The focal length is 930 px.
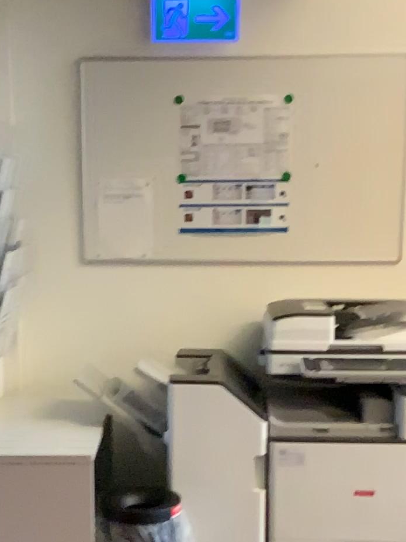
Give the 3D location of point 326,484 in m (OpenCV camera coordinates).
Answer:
(0.38, 0.67, 2.89)

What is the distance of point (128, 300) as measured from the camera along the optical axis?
353 cm

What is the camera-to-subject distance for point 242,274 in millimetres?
3526

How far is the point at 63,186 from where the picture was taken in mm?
3492

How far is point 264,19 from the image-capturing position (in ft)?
11.3

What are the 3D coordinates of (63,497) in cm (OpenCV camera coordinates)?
(-41, 66, 267)

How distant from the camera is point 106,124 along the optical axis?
3463 mm

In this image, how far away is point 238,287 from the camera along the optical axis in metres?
3.53

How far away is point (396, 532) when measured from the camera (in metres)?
2.92

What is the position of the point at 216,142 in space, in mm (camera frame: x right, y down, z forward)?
(48, -471, 3473)

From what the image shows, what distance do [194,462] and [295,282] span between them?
918 mm

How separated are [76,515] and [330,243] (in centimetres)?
144

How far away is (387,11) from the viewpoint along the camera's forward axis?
11.3 ft

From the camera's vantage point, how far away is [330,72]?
3461 mm
